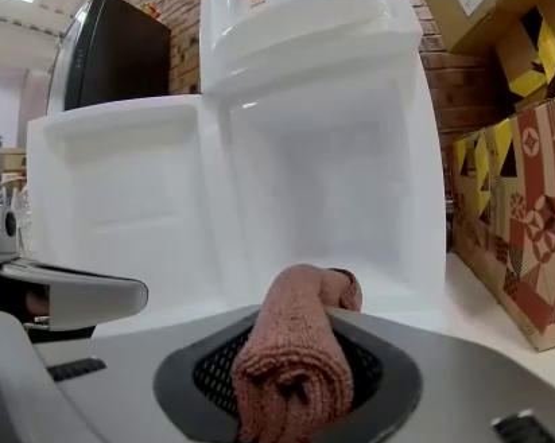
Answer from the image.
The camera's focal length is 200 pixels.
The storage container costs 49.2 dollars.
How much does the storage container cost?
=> The storage container costs 49.2 dollars.
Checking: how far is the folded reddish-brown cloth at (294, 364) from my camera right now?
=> It's about 6.3 cm away.
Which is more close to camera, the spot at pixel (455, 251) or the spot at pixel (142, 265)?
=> It looks like the spot at pixel (142, 265) is nearer.
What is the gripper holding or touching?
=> A rolled or folded cloth
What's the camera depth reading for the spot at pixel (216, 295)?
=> The camera is 31.8 cm from the spot at pixel (216, 295).
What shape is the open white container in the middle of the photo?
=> It is roughly rectangular with rounded corners.
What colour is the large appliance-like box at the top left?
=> Mostly black
